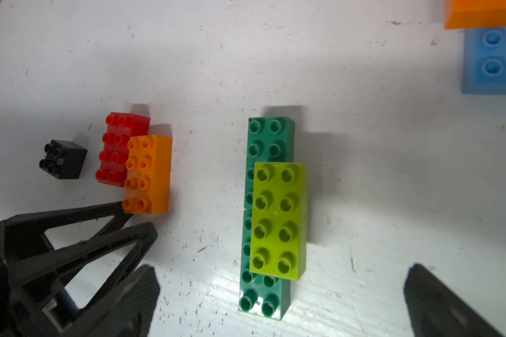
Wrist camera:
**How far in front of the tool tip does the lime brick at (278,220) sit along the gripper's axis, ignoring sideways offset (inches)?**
Close to 2.1 in.

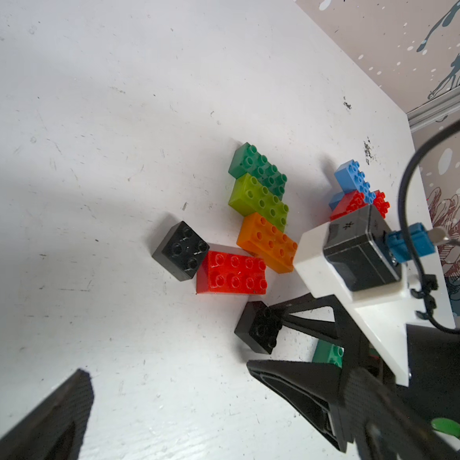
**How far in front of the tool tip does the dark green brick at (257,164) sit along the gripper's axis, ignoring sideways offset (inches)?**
Close to 8.5 in.

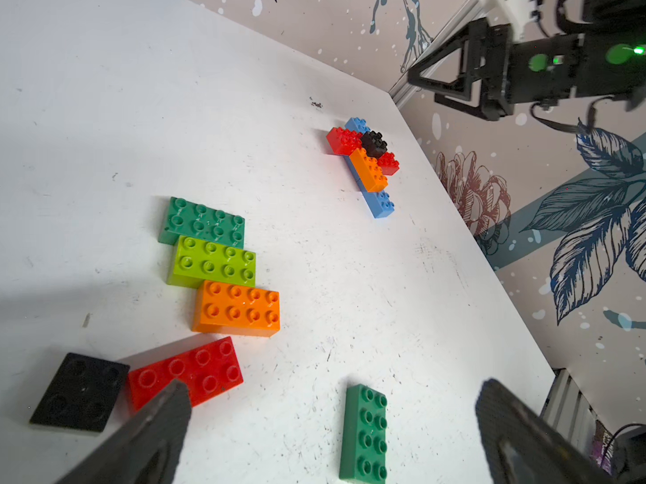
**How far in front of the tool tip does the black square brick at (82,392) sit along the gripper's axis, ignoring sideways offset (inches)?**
Close to 1.5 in.

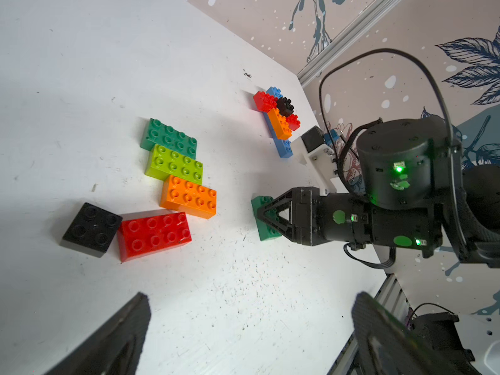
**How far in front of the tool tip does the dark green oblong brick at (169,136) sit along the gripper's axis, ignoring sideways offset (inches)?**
Close to 7.7 in.

